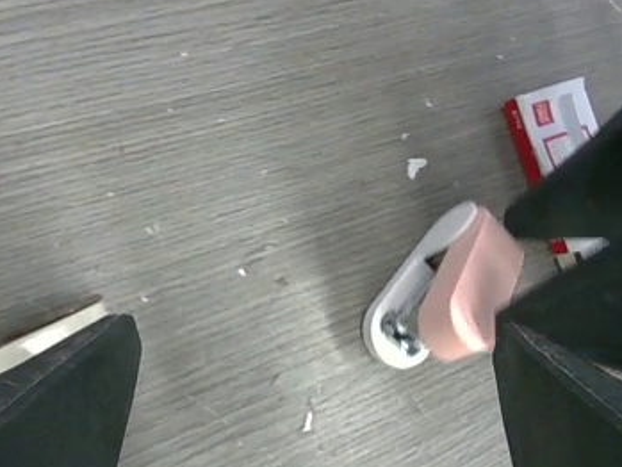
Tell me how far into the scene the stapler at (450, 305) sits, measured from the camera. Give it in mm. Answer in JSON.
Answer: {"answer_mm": 218}
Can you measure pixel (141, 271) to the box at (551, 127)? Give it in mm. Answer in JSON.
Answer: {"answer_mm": 176}
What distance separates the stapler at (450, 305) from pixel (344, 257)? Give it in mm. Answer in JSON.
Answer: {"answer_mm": 53}
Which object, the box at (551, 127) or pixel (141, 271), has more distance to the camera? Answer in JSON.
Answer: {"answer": "box at (551, 127)"}
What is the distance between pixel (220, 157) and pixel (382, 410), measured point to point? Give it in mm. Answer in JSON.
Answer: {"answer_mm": 109}
